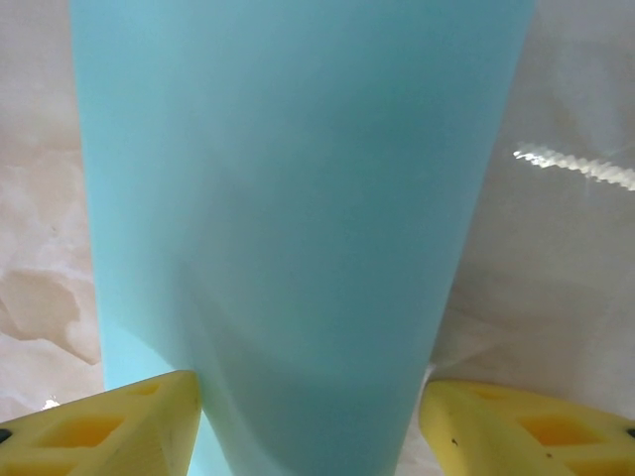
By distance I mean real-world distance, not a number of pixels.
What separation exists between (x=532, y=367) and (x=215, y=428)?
7.3 centimetres

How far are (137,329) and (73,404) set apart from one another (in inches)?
0.86

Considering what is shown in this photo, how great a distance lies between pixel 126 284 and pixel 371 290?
55 mm

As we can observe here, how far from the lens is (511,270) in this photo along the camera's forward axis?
6.7 cm

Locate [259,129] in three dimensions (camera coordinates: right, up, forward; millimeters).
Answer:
(-10, 19, 66)

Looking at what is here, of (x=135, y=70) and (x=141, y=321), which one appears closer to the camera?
(x=135, y=70)

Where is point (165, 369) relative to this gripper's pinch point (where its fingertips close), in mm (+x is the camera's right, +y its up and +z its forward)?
(-38, 4, 1)

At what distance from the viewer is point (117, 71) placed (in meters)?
0.069

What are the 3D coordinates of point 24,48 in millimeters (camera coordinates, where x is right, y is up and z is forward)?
(-56, 37, 74)

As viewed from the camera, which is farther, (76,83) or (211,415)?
(211,415)

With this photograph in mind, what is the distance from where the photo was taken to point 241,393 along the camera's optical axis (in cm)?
8.7

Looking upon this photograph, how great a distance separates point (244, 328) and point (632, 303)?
70 millimetres

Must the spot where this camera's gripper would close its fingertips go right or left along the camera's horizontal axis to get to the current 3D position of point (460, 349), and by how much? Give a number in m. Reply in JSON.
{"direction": "right", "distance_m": 0.027}

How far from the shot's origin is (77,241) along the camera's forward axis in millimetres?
89

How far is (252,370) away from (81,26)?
0.073 meters

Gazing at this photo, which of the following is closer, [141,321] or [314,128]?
[314,128]

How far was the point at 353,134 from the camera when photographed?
6.2 centimetres

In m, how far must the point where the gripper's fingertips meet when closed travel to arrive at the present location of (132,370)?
0.049

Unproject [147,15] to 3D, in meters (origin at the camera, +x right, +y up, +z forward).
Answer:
(-0.028, 0.038, 0.064)

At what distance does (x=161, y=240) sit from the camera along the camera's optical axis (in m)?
0.079

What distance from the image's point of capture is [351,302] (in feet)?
0.241

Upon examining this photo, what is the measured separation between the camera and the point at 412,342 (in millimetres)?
76

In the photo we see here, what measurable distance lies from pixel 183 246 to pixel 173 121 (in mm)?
24

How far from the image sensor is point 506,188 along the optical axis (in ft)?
0.204

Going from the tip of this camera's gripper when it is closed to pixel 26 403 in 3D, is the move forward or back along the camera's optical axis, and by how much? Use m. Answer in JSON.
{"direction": "forward", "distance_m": 0.024}
